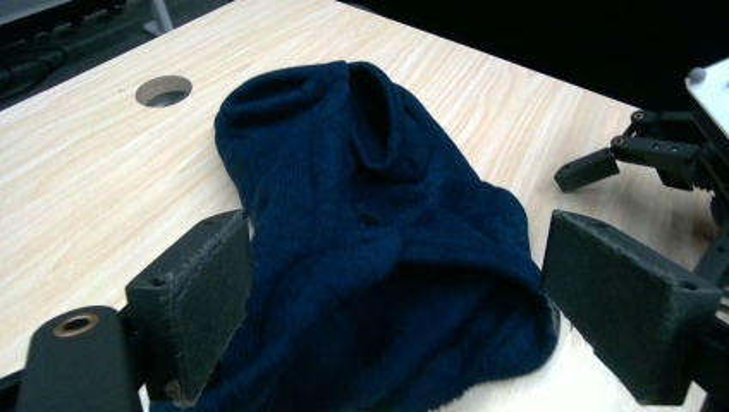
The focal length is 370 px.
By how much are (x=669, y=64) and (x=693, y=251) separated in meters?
1.046

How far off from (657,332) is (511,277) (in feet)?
0.427

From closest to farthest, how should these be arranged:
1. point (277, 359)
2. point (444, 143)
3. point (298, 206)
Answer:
point (277, 359) < point (298, 206) < point (444, 143)

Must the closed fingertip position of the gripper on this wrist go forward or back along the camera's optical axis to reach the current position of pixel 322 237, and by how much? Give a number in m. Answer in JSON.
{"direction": "forward", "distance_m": 0.069}

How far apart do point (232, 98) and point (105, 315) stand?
220 mm

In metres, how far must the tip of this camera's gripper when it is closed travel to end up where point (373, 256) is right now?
0.065

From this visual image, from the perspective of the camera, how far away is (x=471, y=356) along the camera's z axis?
197 mm

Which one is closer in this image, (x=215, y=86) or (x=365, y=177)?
(x=365, y=177)

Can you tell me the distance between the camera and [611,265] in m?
0.076

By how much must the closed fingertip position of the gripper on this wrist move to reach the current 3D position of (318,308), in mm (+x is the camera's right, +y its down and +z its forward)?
(-29, 37, 48)

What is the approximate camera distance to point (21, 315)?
0.211m

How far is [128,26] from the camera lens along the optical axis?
169.3 centimetres

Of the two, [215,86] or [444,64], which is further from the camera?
[444,64]

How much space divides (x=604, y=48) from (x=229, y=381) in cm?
130.8

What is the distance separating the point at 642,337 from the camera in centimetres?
6.9

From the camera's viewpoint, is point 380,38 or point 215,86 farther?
point 380,38

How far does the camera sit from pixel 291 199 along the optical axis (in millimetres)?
192

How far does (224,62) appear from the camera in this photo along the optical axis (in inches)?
14.78

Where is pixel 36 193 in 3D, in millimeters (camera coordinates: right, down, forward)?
(-234, -9, 264)

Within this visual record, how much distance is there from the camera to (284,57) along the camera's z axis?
386 millimetres

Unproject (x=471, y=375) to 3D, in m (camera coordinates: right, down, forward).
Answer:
(0.056, 0.088, 0.194)

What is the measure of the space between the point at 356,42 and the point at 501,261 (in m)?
0.314

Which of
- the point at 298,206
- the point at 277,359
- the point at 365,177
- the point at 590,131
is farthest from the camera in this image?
the point at 590,131

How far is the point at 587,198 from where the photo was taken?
11.46 inches

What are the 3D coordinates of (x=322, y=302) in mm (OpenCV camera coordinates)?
(-18, 42, 162)

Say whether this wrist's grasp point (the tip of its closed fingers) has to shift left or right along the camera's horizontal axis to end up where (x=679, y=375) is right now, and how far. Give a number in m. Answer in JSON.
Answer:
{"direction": "right", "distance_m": 0.047}

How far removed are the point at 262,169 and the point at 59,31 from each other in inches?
80.28
